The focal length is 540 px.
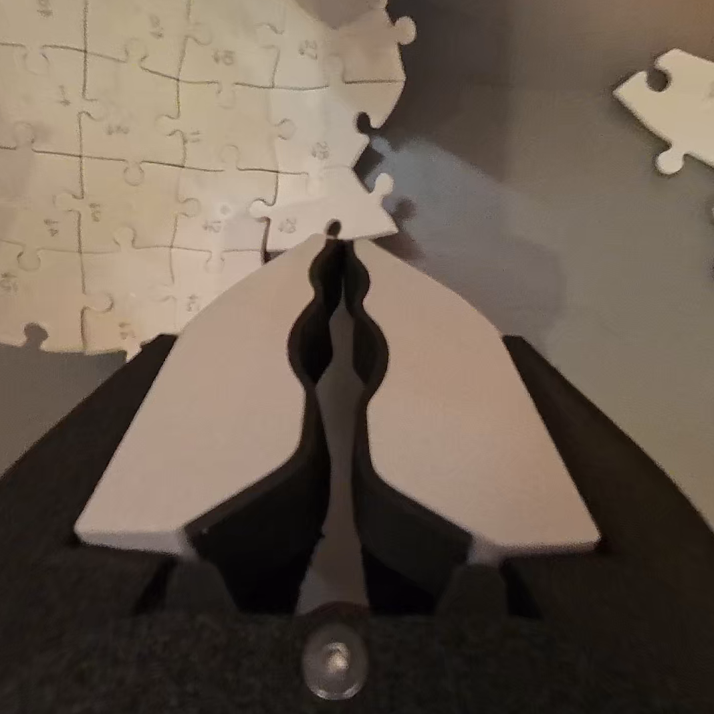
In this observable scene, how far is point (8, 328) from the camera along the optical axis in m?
0.126

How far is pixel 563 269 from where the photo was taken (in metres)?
0.140

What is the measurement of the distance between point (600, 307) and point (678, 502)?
7.7 centimetres

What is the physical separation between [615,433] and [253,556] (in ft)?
0.173

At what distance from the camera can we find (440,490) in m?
0.072

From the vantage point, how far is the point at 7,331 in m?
0.126

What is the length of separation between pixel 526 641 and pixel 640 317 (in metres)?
0.106

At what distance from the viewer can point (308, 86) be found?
5.32 inches

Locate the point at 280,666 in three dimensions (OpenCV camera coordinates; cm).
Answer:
(-0.7, 2.7, 5.3)

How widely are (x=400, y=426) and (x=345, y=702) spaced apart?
35 millimetres

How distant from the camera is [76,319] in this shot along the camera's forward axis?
13.8cm

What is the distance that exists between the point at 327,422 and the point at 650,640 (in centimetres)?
10.8

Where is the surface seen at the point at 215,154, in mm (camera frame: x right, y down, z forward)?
(-40, -58, 145)

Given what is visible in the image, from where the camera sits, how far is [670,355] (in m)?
0.137

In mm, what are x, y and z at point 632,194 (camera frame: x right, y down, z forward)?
(69, -42, 133)

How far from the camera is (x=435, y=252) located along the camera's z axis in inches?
5.78

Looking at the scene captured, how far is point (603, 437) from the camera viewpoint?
0.262ft
